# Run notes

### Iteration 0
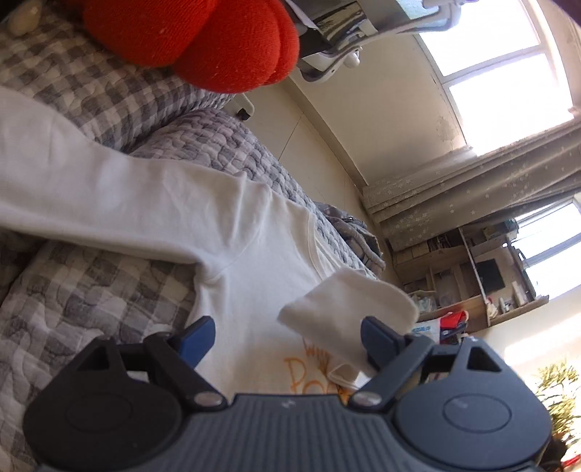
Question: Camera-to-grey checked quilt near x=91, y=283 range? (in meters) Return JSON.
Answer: {"result_m": 0.13}

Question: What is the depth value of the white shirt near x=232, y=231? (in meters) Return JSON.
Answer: {"result_m": 0.24}

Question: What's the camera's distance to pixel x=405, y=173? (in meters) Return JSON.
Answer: {"result_m": 1.96}


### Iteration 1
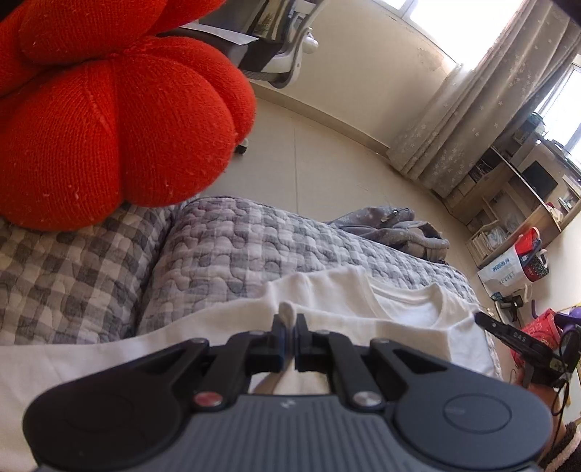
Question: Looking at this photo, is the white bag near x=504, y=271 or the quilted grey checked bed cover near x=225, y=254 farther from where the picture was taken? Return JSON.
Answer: {"result": "white bag"}

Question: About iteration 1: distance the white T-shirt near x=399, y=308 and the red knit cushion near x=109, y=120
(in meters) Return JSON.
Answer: {"result_m": 0.34}

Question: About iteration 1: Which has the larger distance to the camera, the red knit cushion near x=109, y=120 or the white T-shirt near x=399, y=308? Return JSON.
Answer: {"result": "white T-shirt"}

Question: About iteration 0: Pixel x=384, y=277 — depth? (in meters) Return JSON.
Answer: {"result_m": 2.03}

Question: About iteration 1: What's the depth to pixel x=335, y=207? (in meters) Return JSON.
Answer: {"result_m": 1.20}

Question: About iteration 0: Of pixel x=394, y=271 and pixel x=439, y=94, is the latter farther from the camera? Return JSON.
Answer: {"result": false}

